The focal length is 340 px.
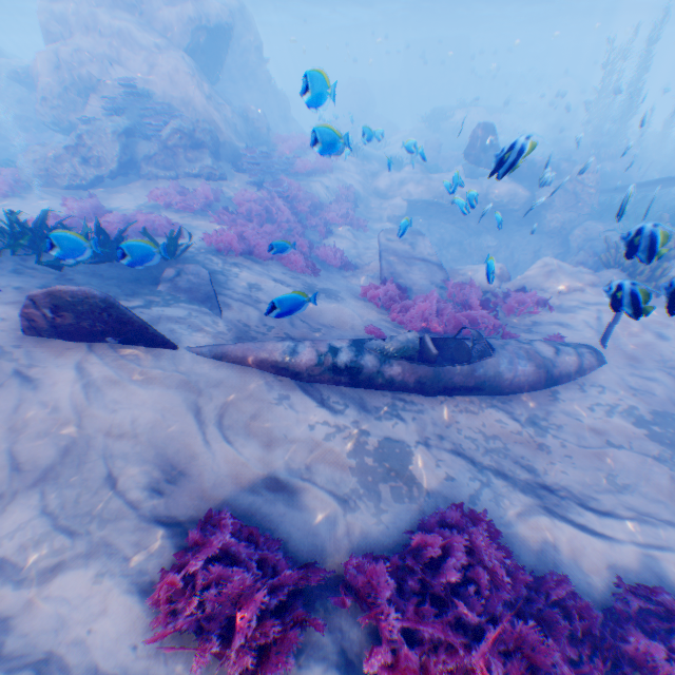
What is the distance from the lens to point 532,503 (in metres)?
4.93

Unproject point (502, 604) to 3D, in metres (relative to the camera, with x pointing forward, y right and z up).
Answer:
(3.49, 1.71, -2.76)

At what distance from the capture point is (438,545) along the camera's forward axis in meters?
3.74

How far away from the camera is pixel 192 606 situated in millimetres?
2982

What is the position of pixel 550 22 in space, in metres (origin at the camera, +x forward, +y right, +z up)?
(49.66, 31.27, 46.32)

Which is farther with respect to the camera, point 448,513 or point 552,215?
point 552,215

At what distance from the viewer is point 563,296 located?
9453 mm

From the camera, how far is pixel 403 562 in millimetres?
3648

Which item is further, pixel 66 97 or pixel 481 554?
pixel 66 97

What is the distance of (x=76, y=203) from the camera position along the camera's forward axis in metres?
10.4

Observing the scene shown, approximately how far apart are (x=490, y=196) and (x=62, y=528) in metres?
19.8

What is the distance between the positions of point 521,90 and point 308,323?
60.0m

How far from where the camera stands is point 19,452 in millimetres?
3820

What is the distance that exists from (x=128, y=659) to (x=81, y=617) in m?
0.56

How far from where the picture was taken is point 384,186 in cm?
1948

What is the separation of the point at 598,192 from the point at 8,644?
75.3 feet

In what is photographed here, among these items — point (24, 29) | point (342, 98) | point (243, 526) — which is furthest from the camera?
point (24, 29)

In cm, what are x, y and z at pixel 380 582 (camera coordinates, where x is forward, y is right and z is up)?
(333, 42, -242)

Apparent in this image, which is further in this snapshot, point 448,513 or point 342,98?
point 342,98

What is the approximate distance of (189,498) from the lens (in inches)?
153

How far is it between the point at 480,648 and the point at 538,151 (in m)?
35.8

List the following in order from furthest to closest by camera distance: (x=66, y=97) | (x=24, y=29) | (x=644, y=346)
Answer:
(x=24, y=29), (x=66, y=97), (x=644, y=346)

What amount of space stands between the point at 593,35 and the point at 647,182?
7530 centimetres
